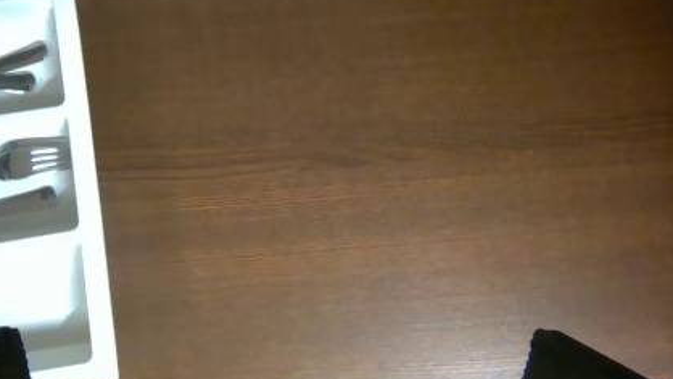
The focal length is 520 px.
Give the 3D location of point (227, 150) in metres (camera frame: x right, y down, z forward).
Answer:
(-0.099, -0.035, 0.465)

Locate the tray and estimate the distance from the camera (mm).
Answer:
(74,197), 395 mm

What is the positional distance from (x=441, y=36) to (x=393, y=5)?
0.180ft

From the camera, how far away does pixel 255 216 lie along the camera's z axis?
1.519 ft

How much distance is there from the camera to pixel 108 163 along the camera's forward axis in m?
0.445

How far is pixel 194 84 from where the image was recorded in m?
0.465

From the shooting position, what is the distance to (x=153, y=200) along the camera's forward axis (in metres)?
0.449

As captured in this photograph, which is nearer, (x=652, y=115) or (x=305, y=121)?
(x=305, y=121)

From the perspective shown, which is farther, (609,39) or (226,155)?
(609,39)

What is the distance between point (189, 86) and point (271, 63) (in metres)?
0.079

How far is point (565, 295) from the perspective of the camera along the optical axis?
1.655 ft

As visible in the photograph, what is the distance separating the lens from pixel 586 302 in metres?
0.507

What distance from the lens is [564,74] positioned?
1.731ft

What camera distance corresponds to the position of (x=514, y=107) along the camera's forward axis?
515mm

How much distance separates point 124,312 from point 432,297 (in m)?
0.270

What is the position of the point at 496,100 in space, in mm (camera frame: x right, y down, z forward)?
(149, -85, 513)

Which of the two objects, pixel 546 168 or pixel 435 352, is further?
pixel 546 168

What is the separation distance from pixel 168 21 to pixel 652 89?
47.1cm
